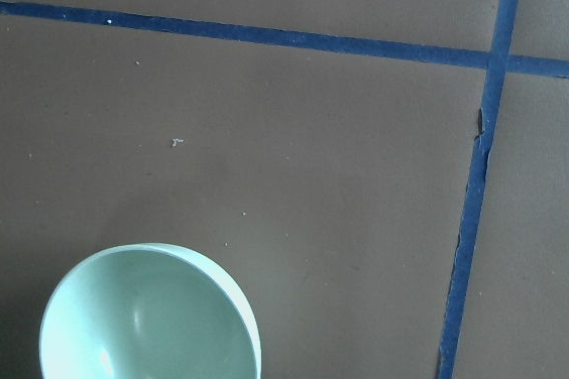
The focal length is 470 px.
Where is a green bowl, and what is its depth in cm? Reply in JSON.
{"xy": [151, 310], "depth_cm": 31.8}
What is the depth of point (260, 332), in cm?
31.5
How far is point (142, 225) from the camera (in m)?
0.33
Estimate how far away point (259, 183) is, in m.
0.31
